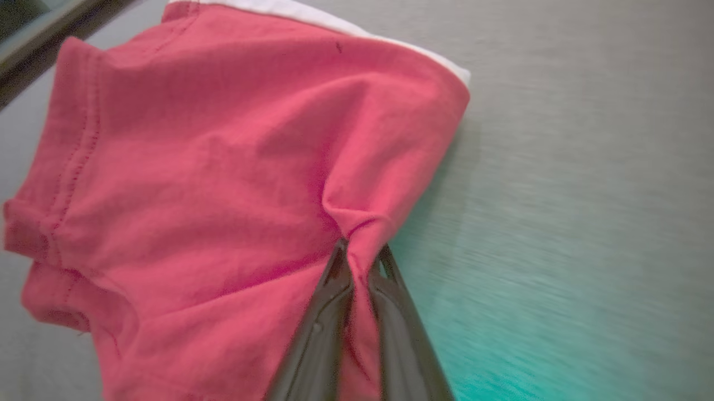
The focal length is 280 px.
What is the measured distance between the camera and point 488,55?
156 mm

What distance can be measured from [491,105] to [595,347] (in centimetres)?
11.3

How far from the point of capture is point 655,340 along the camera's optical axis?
0.084m

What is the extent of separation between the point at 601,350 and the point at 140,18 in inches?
87.23

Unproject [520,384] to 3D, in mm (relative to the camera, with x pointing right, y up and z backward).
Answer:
(53, -52, -87)

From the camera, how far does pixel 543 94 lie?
135mm

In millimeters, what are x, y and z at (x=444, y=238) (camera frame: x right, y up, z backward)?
(35, -6, -112)

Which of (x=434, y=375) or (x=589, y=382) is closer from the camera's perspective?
(x=434, y=375)

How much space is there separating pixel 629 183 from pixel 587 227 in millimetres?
28

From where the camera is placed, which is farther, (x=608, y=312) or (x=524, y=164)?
(x=524, y=164)

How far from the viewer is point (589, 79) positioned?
0.440 feet

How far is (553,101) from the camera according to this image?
13.1cm

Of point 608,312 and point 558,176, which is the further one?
point 558,176

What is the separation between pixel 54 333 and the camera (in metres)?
0.145

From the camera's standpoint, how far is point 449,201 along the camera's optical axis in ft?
0.387

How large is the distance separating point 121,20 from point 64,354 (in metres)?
2.208

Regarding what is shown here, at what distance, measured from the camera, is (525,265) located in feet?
0.332

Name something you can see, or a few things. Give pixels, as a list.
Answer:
- red garment (223, 167)
